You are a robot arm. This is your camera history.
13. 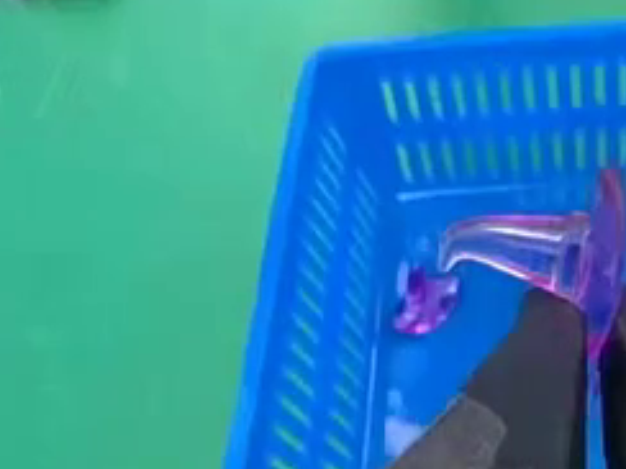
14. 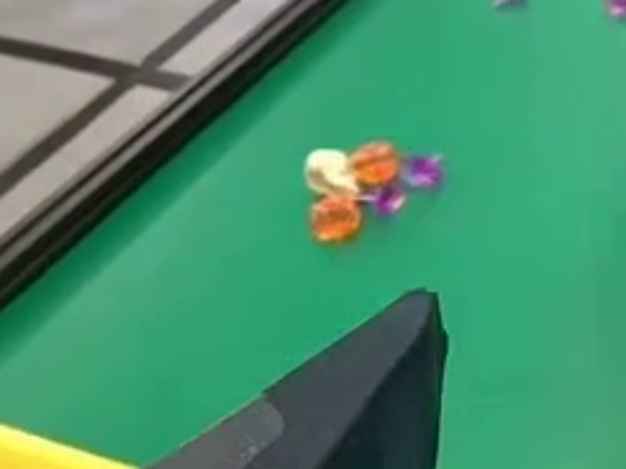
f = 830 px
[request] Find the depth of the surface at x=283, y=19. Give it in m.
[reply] 0.529 m
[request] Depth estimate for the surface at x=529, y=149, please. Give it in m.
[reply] 0.412 m
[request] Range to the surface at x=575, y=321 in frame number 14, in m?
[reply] 0.322 m
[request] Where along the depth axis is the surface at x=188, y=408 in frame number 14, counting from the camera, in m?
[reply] 0.337 m
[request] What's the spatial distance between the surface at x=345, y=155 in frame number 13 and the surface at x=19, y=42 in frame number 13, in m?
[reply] 0.200 m
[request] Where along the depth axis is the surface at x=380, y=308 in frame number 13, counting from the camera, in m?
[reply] 0.253 m
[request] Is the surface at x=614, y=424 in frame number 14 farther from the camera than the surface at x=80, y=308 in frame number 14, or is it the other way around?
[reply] the surface at x=80, y=308 in frame number 14
